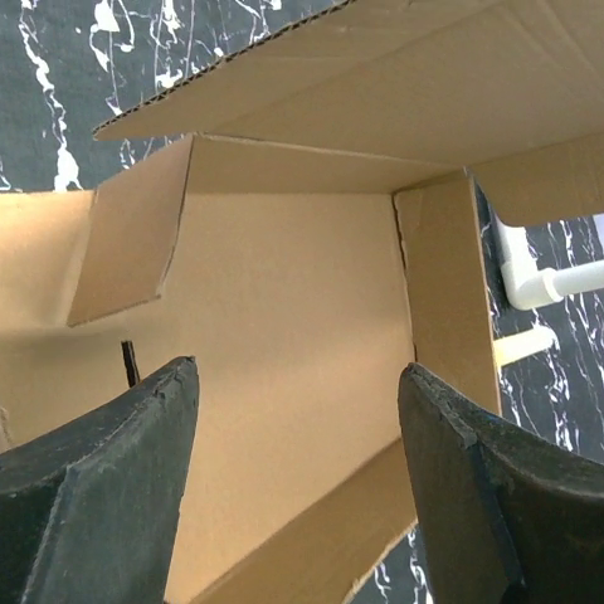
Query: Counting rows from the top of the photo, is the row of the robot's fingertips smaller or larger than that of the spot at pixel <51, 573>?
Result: smaller
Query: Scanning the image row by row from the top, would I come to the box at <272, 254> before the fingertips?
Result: yep
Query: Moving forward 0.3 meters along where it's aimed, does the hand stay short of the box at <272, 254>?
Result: nope
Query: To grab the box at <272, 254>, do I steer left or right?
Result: left
